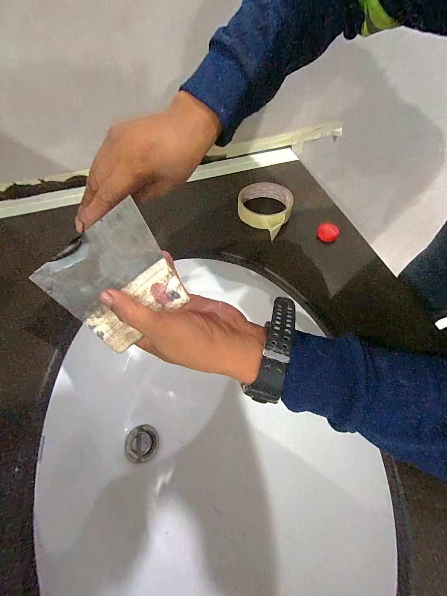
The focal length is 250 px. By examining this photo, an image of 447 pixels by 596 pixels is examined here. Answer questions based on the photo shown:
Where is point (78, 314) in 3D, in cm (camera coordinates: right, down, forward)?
(-12.9, 1.5, 22.2)

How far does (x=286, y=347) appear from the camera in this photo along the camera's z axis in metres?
0.210

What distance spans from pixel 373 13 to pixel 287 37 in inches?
3.20

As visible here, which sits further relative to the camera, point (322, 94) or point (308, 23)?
point (322, 94)

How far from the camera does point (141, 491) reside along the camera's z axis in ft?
1.197

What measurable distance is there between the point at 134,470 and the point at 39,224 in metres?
0.427

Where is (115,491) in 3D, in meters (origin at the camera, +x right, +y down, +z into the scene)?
(-0.156, 0.278, 0.358)

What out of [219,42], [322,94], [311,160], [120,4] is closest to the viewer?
[219,42]

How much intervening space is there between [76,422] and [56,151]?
1.420 ft

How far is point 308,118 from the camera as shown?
18.78 inches

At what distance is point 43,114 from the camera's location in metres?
0.368

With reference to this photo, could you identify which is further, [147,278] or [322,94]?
[322,94]

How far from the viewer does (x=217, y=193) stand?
1.447 ft

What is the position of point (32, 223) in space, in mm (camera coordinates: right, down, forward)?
(-319, -124, 415)

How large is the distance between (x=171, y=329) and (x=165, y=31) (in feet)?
1.355

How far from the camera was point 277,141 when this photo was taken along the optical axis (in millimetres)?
495

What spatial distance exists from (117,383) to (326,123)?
635 mm

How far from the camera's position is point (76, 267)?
8.47 inches

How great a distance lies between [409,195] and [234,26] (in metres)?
0.766

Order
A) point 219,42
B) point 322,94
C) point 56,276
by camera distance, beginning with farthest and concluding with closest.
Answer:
1. point 322,94
2. point 219,42
3. point 56,276

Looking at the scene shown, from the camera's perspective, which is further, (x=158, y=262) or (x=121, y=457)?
(x=121, y=457)

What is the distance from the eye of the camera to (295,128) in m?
0.486

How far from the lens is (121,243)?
21.4cm
